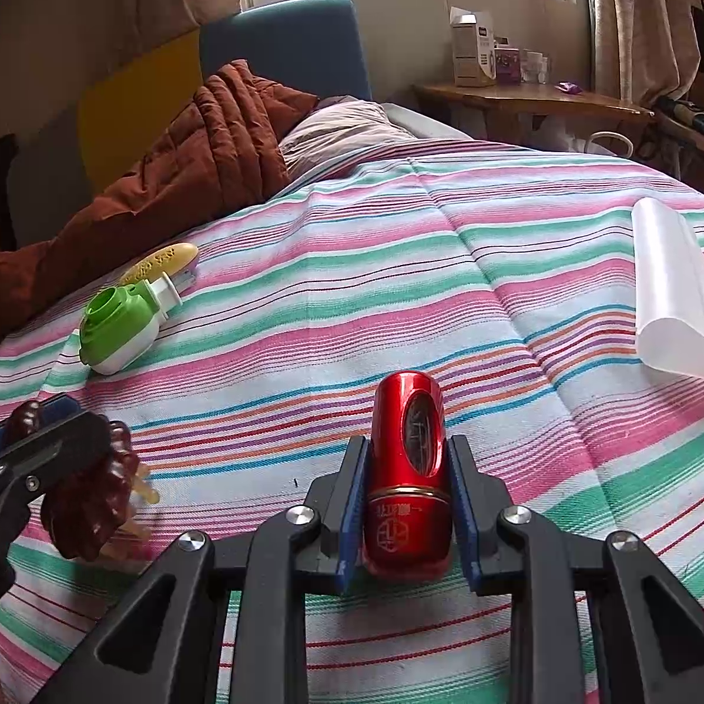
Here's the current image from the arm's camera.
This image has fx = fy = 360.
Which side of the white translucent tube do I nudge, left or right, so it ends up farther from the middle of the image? left
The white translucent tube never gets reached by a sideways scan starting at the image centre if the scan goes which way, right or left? left
